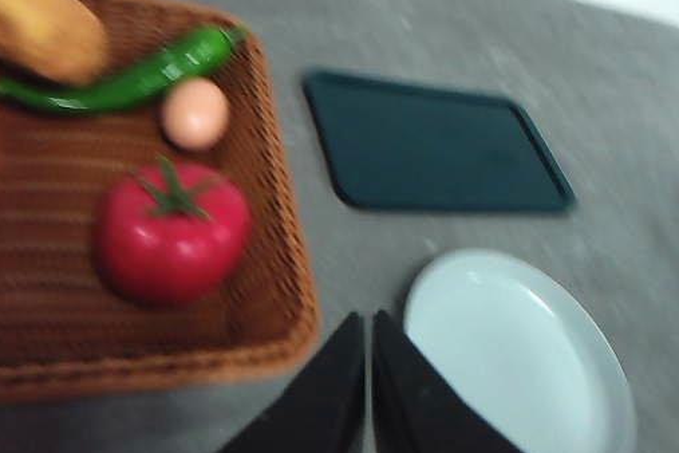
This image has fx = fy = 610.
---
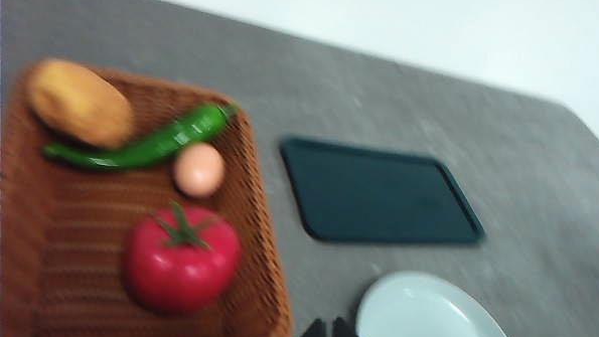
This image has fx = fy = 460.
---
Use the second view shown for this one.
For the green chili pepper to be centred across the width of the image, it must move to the right.
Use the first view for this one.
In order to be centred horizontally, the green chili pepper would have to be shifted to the right.
